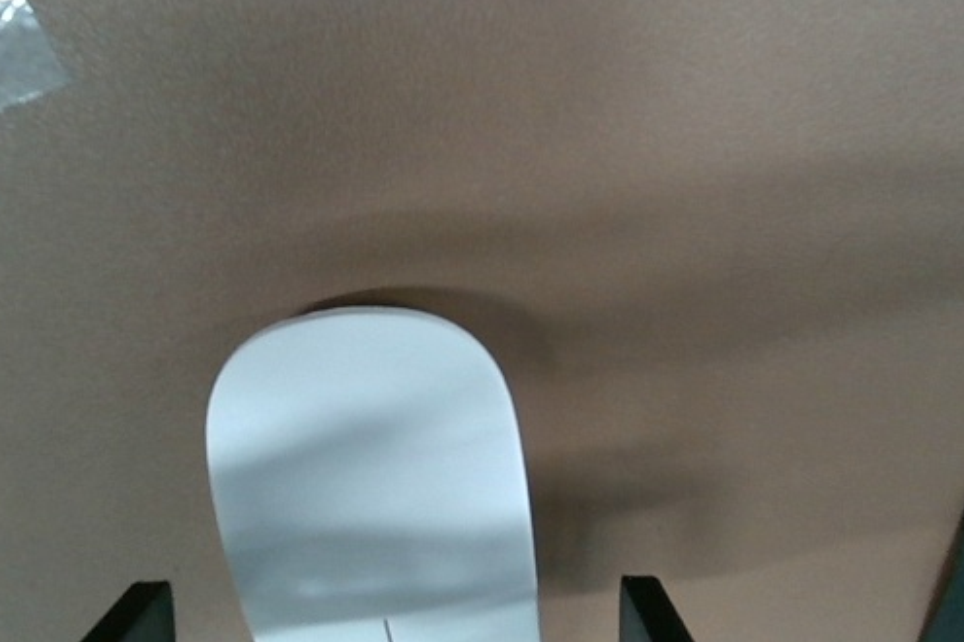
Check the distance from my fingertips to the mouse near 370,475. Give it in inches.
1.7 in
